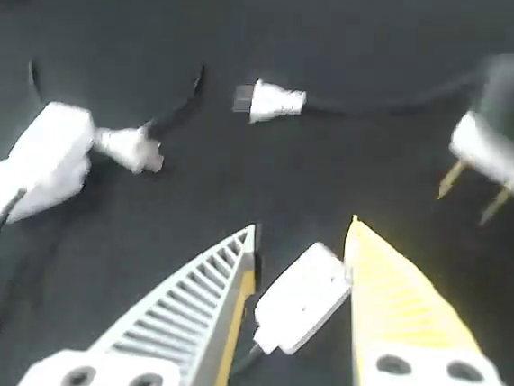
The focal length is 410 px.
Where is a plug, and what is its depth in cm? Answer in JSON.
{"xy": [129, 147], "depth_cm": 29.1}
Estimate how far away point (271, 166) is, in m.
0.30
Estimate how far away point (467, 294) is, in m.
0.24
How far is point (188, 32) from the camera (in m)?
0.40
